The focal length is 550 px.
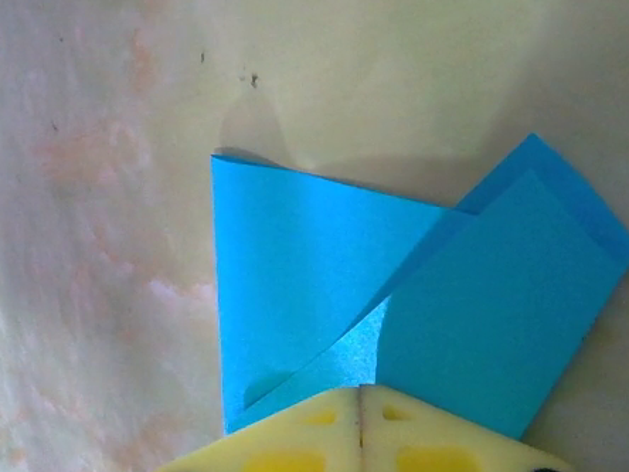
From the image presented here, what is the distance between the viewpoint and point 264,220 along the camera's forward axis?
0.105 meters

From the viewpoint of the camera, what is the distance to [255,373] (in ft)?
0.392

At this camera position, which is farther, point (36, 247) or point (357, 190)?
point (36, 247)

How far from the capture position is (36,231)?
0.219 meters

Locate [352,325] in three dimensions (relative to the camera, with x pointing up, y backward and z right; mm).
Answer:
(-15, -94, 6)

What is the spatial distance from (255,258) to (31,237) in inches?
6.03

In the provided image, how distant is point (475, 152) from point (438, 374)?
0.112 feet

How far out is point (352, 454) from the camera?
0.070 metres

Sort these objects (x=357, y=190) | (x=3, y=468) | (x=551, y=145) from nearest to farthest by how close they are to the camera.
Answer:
(x=551, y=145) < (x=357, y=190) < (x=3, y=468)

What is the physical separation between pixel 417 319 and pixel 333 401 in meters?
0.018

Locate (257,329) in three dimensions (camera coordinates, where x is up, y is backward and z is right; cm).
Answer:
(-1.9, -11.6, -1.2)

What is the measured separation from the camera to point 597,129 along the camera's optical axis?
5.8cm

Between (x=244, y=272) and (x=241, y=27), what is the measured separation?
4.8cm

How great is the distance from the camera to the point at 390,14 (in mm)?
74

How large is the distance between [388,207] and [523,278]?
0.023 meters

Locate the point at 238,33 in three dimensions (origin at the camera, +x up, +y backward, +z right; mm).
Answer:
(37, -100, -14)

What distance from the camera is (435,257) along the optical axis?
0.257ft

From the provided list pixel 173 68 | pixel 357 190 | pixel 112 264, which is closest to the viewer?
pixel 357 190

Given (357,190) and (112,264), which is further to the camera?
(112,264)

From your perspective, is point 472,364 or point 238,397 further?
point 238,397

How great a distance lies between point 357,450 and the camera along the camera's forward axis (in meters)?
0.071

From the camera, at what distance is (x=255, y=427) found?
0.260 feet
